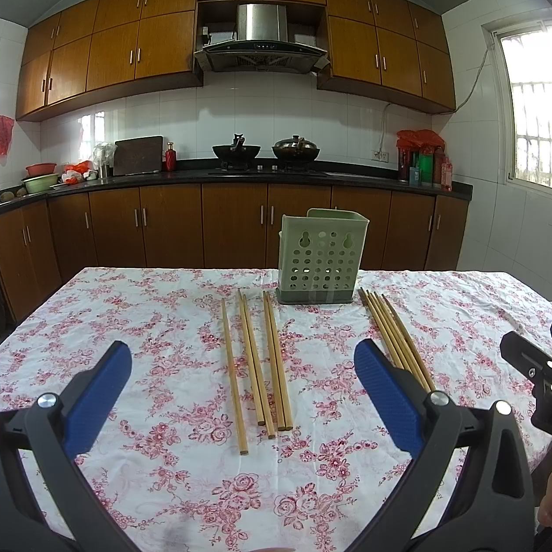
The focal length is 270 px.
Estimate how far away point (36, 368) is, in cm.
24.9
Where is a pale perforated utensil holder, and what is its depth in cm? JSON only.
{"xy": [322, 245], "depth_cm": 38.8}
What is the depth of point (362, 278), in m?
0.521
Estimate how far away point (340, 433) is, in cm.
20.3
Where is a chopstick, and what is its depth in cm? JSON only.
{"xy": [225, 322], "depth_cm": 37.5}
